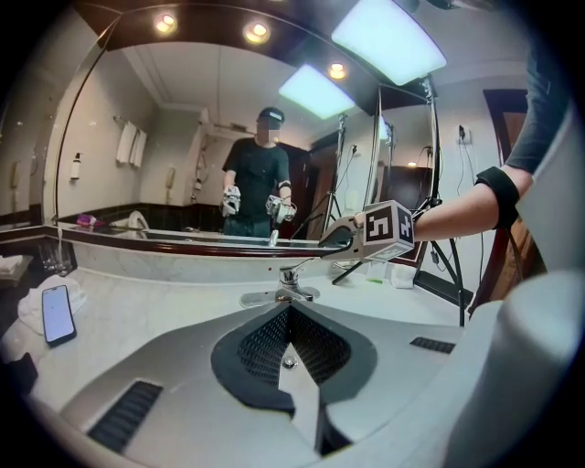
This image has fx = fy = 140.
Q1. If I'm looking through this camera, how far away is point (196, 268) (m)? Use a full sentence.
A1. Point (196, 268) has a depth from the camera of 0.365 m.

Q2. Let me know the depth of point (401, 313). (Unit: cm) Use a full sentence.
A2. The camera sees point (401, 313) at a depth of 35.9 cm.

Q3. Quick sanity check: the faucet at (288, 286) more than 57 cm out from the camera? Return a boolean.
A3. false

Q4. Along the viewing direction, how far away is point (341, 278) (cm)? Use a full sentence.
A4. Point (341, 278) lies at roughly 52.7 cm from the camera.

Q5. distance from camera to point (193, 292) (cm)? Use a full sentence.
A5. Seen from the camera, point (193, 292) lies at a depth of 33.5 cm.

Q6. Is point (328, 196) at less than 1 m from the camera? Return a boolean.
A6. true

